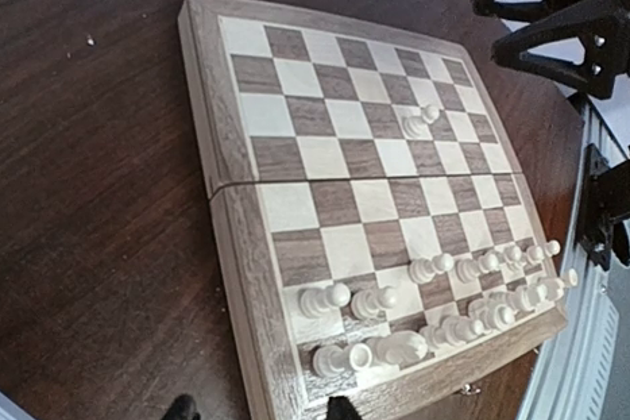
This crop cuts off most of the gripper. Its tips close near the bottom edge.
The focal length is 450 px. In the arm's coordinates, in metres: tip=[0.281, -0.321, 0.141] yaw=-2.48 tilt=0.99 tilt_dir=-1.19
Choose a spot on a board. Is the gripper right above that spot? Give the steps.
Board: pixel (325, 195)
Where the gripper would land: (159, 410)
Error right in the picture ≈ 0.082 m
Error up in the picture ≈ 0.121 m
Picture right, in the arm's axes = (cos(yaw), sin(yaw)) = (cos(-2.48), sin(-2.48)) = (-0.789, -0.614)
Picture up, in the arm's axes = (-sin(yaw), cos(yaw)) = (0.614, -0.789)
Move = error right * picture right + error up * picture up = 0.082 * (-0.789, -0.614) + 0.121 * (0.614, -0.789) = (0.010, -0.146) m
Goal = tip + move = (0.281, -0.321) + (0.010, -0.146) = (0.291, -0.467) m
Length of the move = sqrt(0.010^2 + (-0.146)^2) = 0.146 m
Lined up (within 0.02 m)? 0.146 >= 0.02, so no
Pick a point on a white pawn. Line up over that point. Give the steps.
White pawn: pixel (317, 301)
Where the gripper would land: (159, 410)
Error right in the picture ≈ 0.067 m
Error up in the picture ≈ 0.055 m
Picture right, in the arm's axes = (cos(yaw), sin(yaw)) = (cos(-2.48), sin(-2.48)) = (-0.789, -0.614)
Picture up, in the arm's axes = (-sin(yaw), cos(yaw)) = (0.614, -0.789)
Move = error right * picture right + error up * picture up = 0.067 * (-0.789, -0.614) + 0.055 * (0.614, -0.789) = (-0.019, -0.085) m
Goal = tip + move = (0.281, -0.321) + (-0.019, -0.085) = (0.262, -0.406) m
Length of the move = sqrt((-0.019)^2 + (-0.085)^2) = 0.087 m
Already lined up (within 0.02 m)? 0.087 >= 0.02, so no
